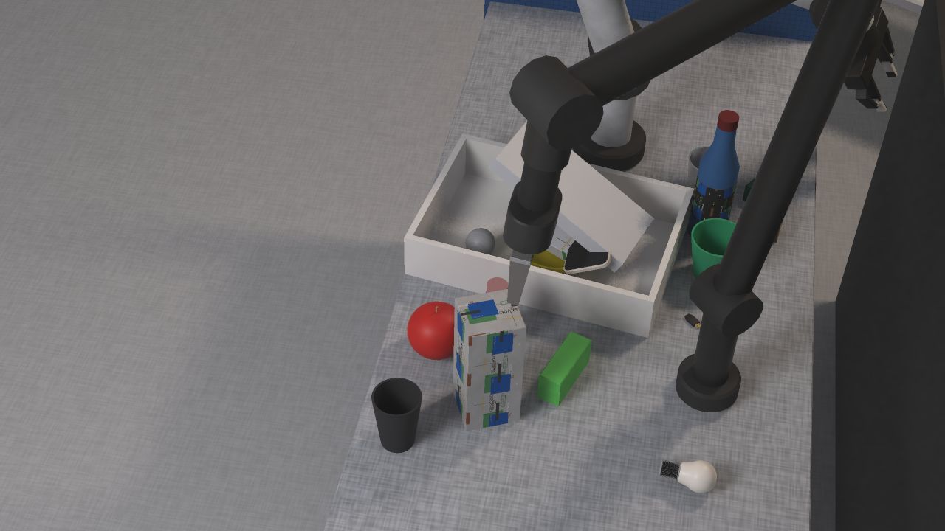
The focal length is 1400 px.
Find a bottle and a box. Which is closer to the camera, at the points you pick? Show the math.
Bottle: at (717, 173), depth ~ 208.3 cm
Box: at (488, 359), depth ~ 181.4 cm
Compare the depths: 181.4 < 208.3
Closer to the camera: box
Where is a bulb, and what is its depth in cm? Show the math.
Location: (691, 474)
Edges: (660, 467), (715, 480)
Size in pixels = sqrt((715 - 660)**2 + (480 - 467)**2) = 57 px
True size ~ 7.3 cm
Depth = focal length * true size / size in pixels = 1400 * 7.3 / 57 = 179.3 cm
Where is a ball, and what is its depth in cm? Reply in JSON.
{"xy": [480, 241], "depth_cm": 211.3}
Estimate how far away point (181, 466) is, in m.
2.685
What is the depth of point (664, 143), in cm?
235.6
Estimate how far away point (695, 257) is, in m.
2.094
